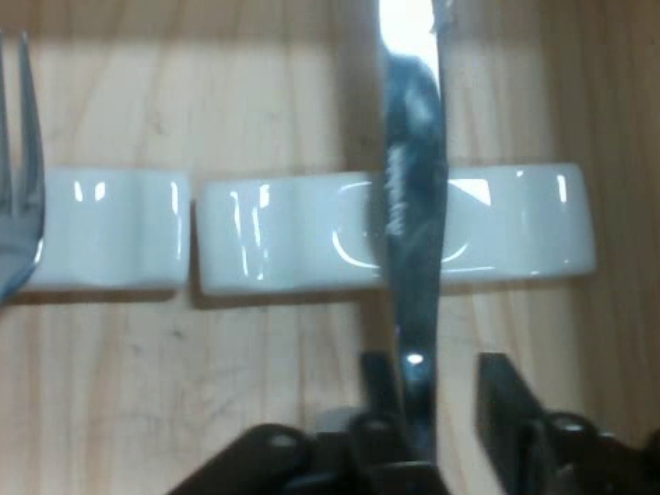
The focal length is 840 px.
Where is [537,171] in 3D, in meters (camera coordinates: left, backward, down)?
(-0.060, -0.251, -0.022)

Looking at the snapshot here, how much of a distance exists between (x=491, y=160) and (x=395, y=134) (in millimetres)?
34

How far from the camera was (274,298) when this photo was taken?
24.1 centimetres

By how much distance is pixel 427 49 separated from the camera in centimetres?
25.6

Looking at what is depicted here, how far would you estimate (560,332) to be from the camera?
252 mm

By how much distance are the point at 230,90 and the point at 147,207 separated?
47 mm

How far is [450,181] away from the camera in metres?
0.245

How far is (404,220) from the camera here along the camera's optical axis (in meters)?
0.237

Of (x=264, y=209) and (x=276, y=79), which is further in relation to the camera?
(x=276, y=79)

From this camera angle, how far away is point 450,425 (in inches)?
9.52

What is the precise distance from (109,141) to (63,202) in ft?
0.088

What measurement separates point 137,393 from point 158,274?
33mm

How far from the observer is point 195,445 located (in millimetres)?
230

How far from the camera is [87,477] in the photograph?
0.733ft

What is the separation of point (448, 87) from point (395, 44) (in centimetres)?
2.1

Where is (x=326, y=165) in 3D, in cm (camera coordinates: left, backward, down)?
(0.1, -25.1, -2.4)

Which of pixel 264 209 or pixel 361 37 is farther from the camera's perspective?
pixel 361 37

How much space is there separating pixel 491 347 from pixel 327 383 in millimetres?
49

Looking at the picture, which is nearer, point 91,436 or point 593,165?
point 91,436

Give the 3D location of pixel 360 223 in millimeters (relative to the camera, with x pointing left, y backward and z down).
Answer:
(-8, -237, -7)

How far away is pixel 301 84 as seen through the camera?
0.255m
